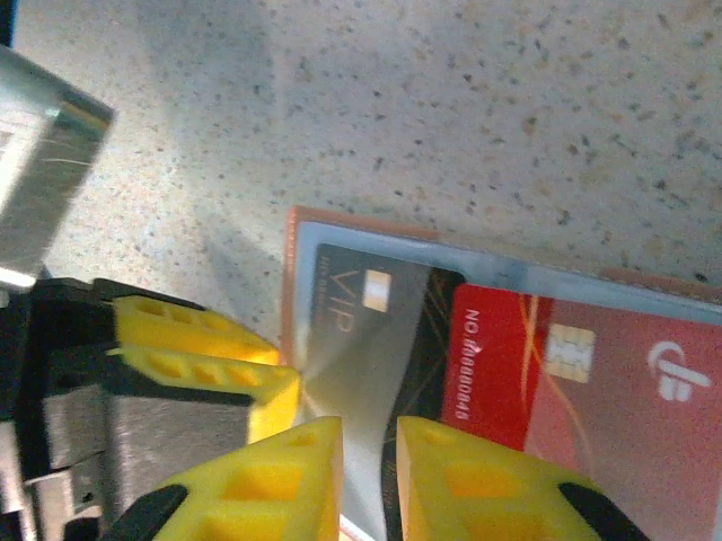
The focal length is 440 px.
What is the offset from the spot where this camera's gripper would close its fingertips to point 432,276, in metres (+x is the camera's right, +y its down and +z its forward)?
(0.017, -0.034, 0.023)

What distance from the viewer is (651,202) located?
9.3cm

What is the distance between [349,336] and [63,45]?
1.121ft

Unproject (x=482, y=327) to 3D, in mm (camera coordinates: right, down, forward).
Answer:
(29, 13, 107)

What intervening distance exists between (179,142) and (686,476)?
22.7 centimetres

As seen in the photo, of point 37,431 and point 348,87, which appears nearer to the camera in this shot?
point 37,431

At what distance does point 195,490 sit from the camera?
0.062m

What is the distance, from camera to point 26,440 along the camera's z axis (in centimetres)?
9.4

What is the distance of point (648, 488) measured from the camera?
0.086 meters

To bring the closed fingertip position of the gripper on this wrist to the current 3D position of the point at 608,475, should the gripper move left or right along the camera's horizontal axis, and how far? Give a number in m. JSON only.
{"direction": "right", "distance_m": 0.049}

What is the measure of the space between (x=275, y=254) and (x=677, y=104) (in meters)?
0.130

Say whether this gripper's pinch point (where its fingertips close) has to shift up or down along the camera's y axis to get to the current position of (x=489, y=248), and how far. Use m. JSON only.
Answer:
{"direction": "up", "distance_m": 0.042}

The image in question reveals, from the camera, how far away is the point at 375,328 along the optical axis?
12.9 centimetres

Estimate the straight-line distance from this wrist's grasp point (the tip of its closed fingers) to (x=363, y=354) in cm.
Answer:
4.1

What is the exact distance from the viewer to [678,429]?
0.083 metres

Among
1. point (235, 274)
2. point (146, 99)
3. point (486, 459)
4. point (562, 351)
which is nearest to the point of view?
point (486, 459)

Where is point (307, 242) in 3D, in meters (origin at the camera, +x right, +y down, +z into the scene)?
(-0.019, -0.011, 0.150)

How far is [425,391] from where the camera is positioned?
118 mm

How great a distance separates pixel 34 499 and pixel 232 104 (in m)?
0.154

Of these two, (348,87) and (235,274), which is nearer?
(348,87)

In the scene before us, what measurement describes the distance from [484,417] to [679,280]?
0.170ft

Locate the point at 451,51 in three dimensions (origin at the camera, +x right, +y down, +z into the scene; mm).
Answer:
(25, -63, 122)

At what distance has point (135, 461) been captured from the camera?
0.341ft

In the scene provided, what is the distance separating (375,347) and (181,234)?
5.26 inches

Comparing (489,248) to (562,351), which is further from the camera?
(489,248)

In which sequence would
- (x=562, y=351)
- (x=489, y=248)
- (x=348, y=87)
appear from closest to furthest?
1. (x=562, y=351)
2. (x=489, y=248)
3. (x=348, y=87)

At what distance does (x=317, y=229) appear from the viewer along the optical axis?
14.9cm
